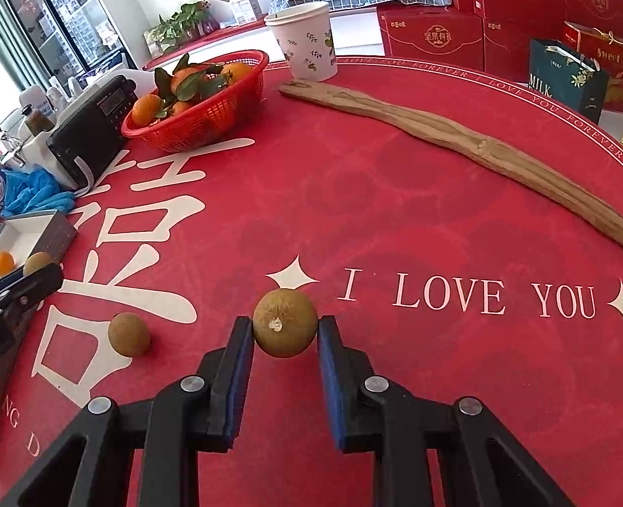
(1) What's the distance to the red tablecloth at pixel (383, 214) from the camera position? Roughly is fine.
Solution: 7 inches.
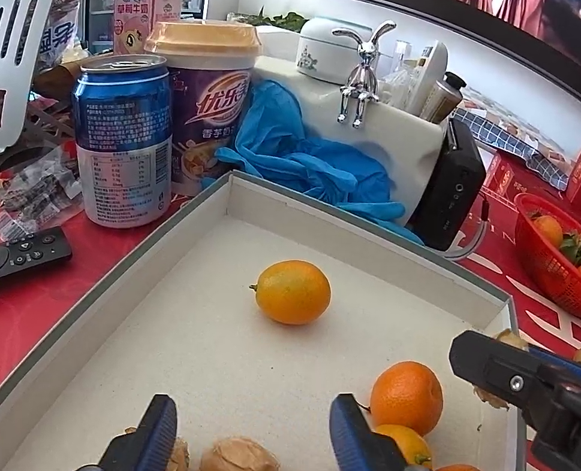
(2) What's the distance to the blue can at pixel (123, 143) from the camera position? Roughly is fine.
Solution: 8 inches.
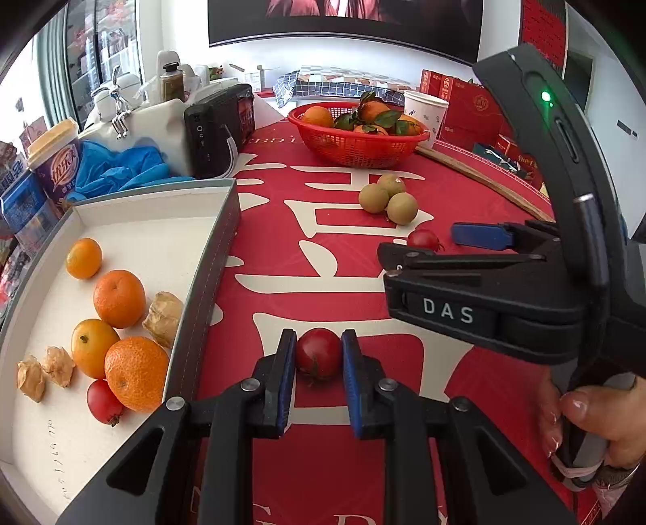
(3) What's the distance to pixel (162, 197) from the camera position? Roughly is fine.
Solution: 7 inches.
